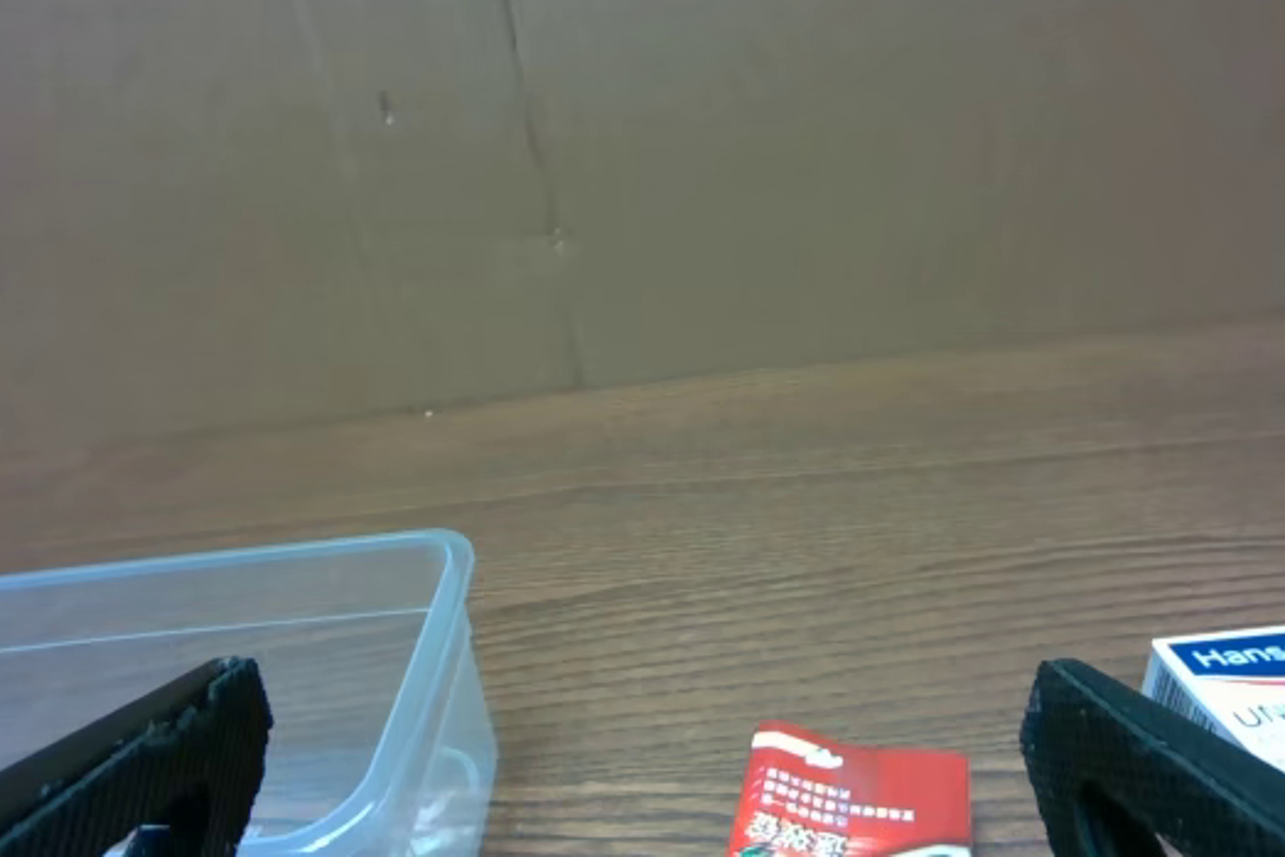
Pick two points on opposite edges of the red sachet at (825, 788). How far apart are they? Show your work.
Real size ≈ 7.1 cm
Opposite edges: (743, 788), (969, 788)
Size in pixels = 969 - 743 = 226 px
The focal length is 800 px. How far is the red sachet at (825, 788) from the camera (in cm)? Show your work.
Distance = focal length · real size / size in pixels = 800 · 7.1 / 226 = 25.1 cm
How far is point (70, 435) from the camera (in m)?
0.69
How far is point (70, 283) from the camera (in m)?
0.63
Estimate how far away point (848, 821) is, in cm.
24.5
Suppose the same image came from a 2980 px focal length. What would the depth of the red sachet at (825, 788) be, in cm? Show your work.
Distance = focal length · real size / size in pixels = 2980 · 7.1 / 226 = 93.6 cm
